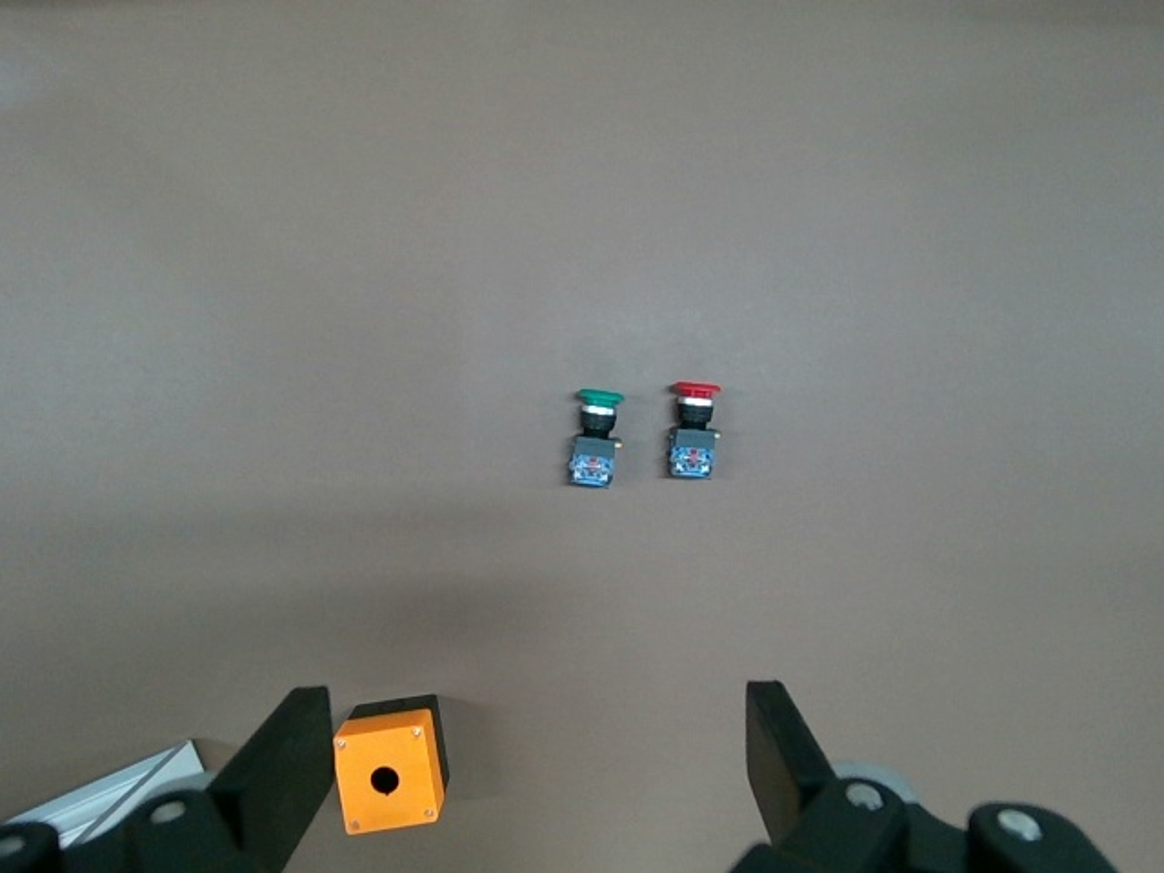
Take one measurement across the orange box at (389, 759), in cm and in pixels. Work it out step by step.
Physical size ≈ 9.5 cm
Endpoints: (381, 703), (400, 826)
Apparent size = √((400 − 381)² + (826 − 703)²) = 124 px
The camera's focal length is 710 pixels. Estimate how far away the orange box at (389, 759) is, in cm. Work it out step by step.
Distance = focal length × physical size ÷ apparent size = 710 × 9.5 ÷ 124 = 54.4 cm
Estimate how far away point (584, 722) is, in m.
0.614
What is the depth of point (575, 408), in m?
0.599
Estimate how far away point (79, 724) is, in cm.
60.1
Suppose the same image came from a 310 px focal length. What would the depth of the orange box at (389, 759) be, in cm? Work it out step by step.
Distance = focal length × physical size ÷ apparent size = 310 × 9.5 ÷ 124 = 23.8 cm
